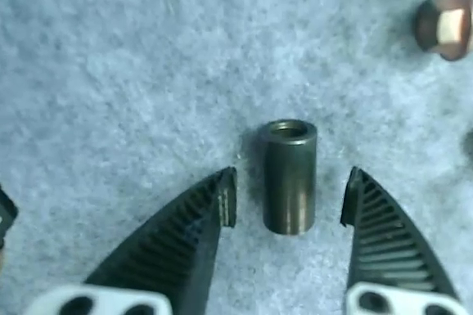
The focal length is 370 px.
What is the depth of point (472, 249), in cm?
13.3
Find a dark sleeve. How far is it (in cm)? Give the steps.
Location: (290, 177)
Edge pixels: (289, 119), (289, 234)
Span in pixels = 234 - 119 = 115 px
True span: about 3.6 cm
Depth = focal length * true span / span in pixels = 370 * 3.6 / 115 = 11.6 cm
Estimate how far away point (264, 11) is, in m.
0.108
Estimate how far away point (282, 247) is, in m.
0.134
